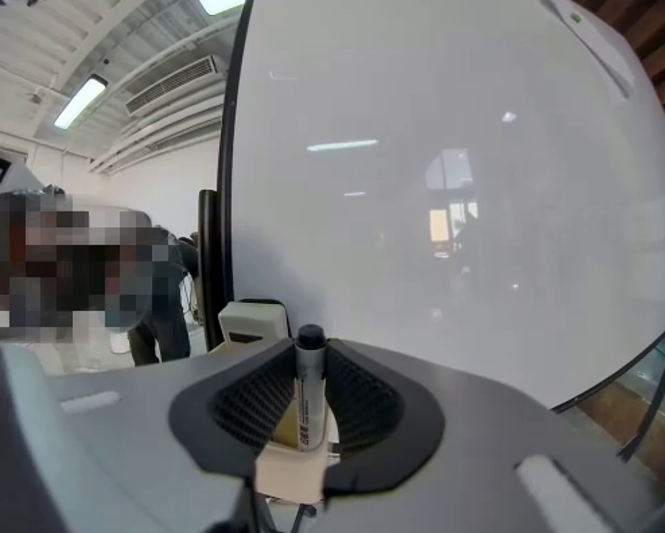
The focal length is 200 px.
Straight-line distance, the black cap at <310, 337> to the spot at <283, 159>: 18.0 cm.
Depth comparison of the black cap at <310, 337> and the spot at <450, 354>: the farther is the spot at <450, 354>.
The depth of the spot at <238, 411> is 6.4 cm.
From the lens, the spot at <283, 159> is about 19.4 cm away.
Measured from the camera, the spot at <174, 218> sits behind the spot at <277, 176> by 220.5 cm.
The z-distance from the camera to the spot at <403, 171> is 18.7 cm.
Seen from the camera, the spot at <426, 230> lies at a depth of 19.2 cm.
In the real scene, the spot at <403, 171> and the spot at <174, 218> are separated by 329.5 cm, point to point.
